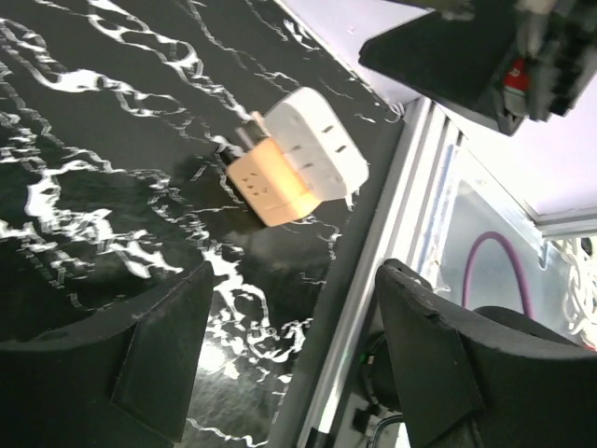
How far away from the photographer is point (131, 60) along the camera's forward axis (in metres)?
0.254

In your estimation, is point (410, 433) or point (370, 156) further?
point (370, 156)

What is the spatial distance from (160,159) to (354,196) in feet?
0.586

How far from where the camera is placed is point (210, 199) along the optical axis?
0.271 meters

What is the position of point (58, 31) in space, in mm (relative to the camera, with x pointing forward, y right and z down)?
(231, -155, -126)

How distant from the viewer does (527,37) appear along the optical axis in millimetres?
103

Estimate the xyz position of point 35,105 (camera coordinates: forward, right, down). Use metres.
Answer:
(0.219, -0.160, -0.074)

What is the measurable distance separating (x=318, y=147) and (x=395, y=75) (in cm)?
5.3

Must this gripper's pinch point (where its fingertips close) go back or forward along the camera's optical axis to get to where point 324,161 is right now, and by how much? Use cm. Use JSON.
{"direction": "forward", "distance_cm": 5.1}

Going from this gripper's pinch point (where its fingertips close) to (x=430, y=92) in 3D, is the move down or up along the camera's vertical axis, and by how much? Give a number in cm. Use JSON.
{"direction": "up", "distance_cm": 8.4}

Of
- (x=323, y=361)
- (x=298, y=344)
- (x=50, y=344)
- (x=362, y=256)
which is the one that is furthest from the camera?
(x=362, y=256)

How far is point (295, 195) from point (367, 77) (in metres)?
0.247

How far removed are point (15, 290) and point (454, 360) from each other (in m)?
0.229

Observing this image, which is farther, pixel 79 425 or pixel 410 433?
pixel 410 433

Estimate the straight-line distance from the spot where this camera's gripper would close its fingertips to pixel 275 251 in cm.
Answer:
14.7

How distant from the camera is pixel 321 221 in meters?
0.325

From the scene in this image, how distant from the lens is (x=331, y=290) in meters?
0.326

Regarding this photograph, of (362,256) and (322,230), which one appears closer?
(322,230)

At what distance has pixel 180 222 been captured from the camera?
10.11 inches

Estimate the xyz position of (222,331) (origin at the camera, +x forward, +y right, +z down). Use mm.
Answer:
(262, -56, 75)

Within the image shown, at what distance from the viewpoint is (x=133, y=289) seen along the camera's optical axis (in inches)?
9.22

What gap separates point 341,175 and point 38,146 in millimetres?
182

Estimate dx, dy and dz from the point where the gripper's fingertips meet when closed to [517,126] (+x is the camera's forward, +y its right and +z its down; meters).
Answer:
(0.013, 0.100, -0.065)

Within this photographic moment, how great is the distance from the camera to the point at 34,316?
204 millimetres

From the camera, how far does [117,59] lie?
0.248m

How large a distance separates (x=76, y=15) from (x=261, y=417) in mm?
308

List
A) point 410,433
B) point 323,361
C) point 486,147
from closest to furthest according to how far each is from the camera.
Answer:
point 410,433 → point 323,361 → point 486,147
